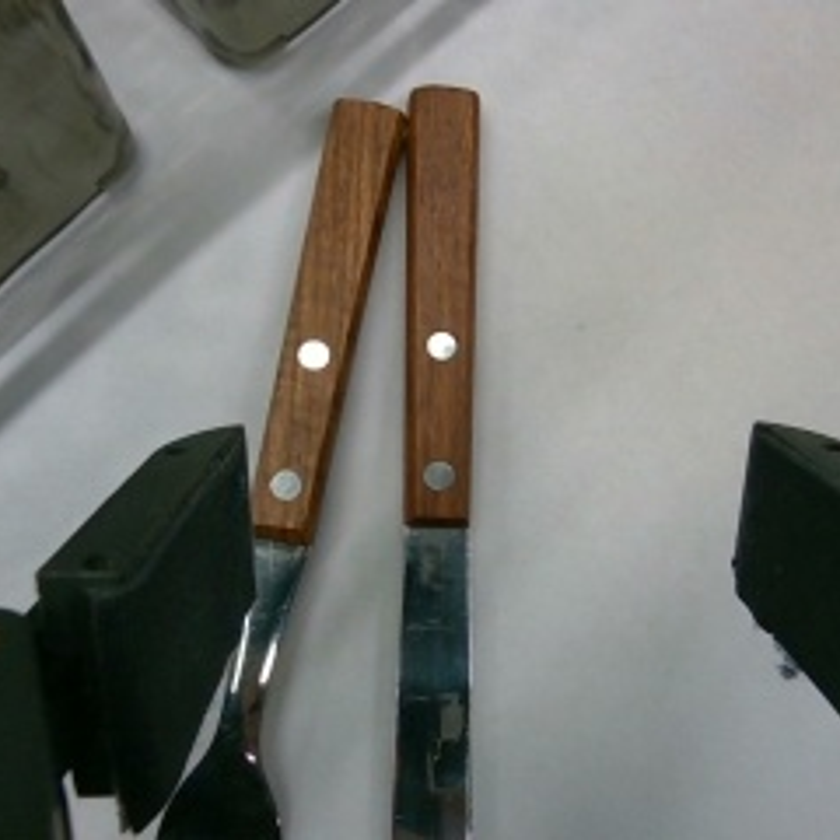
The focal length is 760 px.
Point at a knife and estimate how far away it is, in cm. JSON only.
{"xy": [435, 785], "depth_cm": 14.4}
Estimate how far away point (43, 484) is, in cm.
15.6
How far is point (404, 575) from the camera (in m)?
0.153
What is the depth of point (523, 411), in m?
0.166
